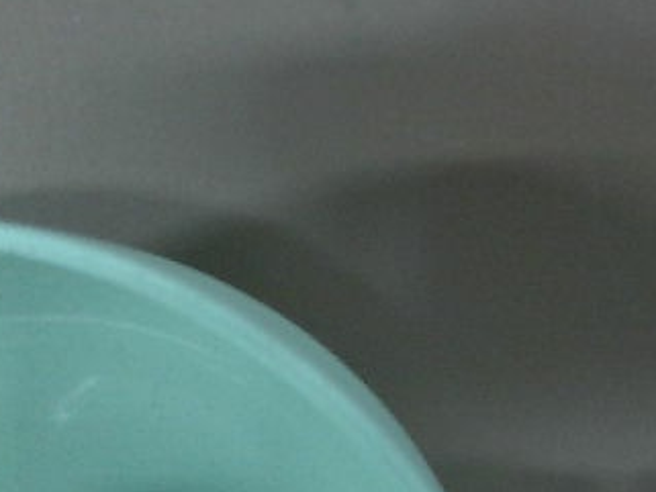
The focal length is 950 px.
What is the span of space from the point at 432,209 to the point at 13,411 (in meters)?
0.09

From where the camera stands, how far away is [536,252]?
0.17 metres

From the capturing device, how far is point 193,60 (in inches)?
7.06

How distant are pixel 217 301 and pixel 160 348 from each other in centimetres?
1.3

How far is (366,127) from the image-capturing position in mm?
176

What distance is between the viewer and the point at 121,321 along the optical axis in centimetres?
17.5

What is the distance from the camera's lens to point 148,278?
0.17 meters

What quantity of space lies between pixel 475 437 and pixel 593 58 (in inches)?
2.94

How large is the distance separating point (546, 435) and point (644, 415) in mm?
19

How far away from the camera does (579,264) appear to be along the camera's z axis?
17.2 centimetres

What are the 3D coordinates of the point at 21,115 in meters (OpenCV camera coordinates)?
(-0.057, -0.024, 0.186)

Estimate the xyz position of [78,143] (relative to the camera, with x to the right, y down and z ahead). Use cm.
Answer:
(-4.6, -1.9, 18.5)

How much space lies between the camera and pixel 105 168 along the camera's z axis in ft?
0.61

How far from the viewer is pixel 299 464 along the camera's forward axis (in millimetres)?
175
